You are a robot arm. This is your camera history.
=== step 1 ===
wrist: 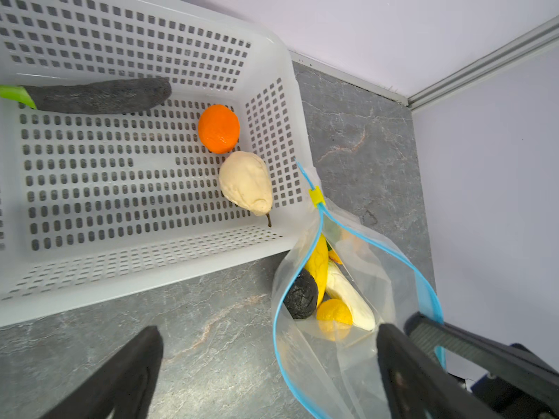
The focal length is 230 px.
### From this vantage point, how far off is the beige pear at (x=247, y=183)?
0.296 meters

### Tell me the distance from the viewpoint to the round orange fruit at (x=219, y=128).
0.307 meters

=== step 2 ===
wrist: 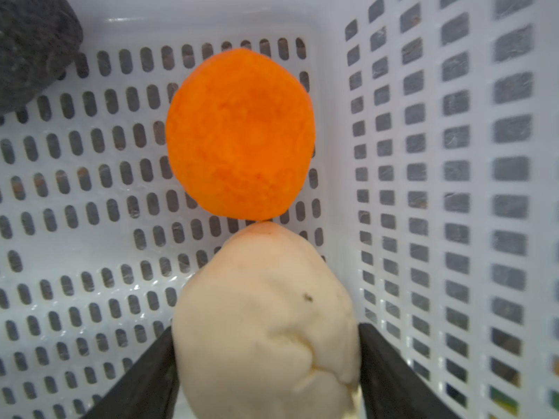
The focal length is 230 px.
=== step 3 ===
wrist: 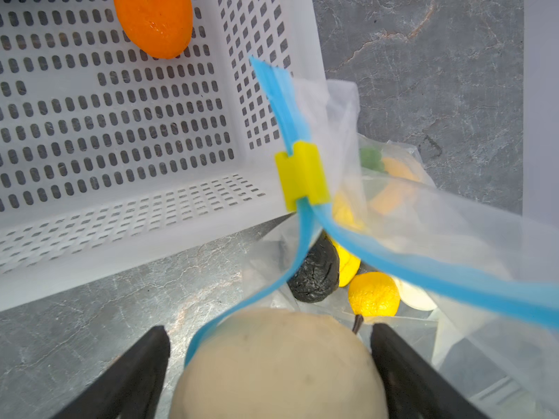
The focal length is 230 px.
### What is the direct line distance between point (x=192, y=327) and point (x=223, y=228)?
0.154 meters

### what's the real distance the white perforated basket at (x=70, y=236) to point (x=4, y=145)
0.101 meters

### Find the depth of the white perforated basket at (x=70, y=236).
0.151 meters

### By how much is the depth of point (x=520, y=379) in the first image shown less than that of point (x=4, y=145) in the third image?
0.041 meters

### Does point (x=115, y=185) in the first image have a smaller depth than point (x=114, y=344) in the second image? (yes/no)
No

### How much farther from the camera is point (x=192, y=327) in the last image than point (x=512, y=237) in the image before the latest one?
0.173 meters

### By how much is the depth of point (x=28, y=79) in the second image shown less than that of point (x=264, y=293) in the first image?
0.283 meters

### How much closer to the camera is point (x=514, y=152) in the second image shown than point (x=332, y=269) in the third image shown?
0.181 meters

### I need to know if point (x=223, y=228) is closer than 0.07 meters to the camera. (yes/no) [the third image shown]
No

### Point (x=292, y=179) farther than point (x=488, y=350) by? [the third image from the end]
0.183 meters

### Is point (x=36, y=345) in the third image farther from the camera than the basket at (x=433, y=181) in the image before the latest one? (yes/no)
Yes

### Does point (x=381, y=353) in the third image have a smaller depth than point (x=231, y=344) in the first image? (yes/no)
Yes

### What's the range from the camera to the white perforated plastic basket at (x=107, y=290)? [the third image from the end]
0.180 meters

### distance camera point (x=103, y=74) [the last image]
0.192 meters

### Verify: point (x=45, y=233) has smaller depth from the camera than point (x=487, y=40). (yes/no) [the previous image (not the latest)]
No

